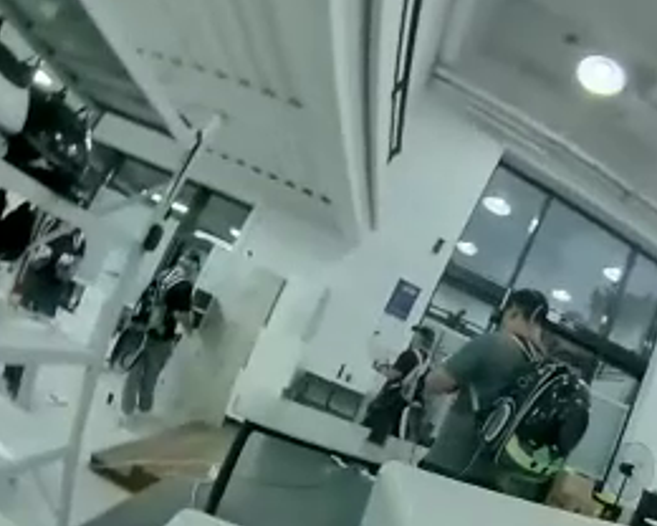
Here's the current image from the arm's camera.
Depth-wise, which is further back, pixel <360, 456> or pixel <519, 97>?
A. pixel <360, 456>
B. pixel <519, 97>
B. pixel <519, 97>

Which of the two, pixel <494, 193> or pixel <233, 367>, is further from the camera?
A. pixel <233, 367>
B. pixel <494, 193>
B. pixel <494, 193>

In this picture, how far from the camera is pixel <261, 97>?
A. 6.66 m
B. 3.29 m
B. 3.29 m

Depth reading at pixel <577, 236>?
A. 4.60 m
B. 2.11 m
A. 4.60 m

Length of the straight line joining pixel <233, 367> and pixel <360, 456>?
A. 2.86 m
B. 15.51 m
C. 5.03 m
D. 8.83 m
A. 2.86 m

